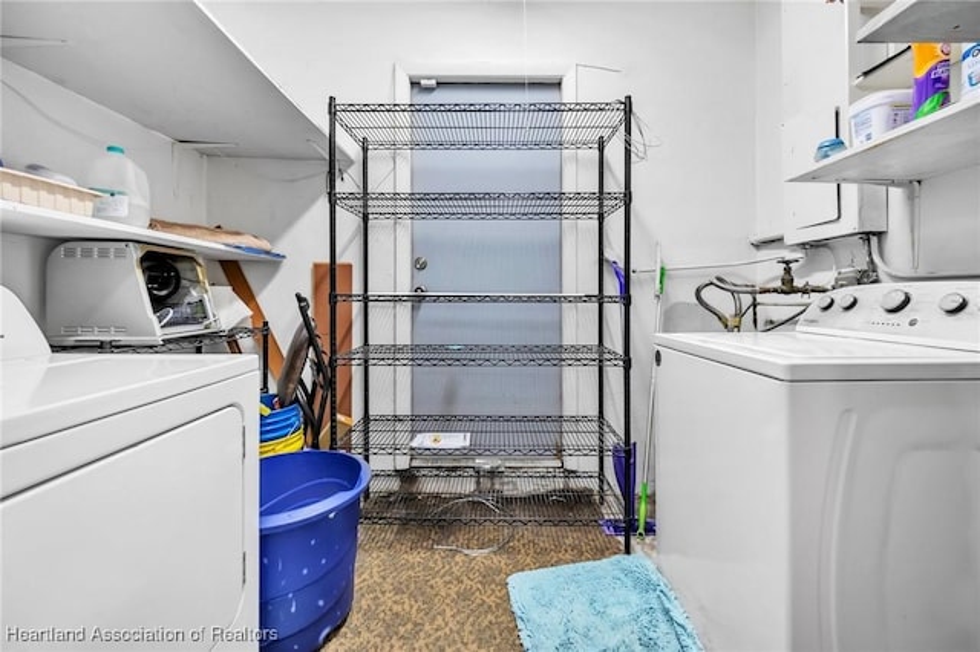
**Question:** Work out how much farther the wire shelf rack @ (483, 126) lies from the camera than the spot at (804, 501) does. Report lengths in m.
**Answer:** roughly 1.16 meters

**Question:** Determine whether the small white appliance @ (126, 294) or the black wire shelving unit @ (496, 443) is closer to the camera.
**Answer:** the small white appliance

**Question:** How far from the black wire shelving unit @ (496, 443) is the wire shelf rack @ (483, 126) (m)?
**Answer:** roughly 1.31 meters

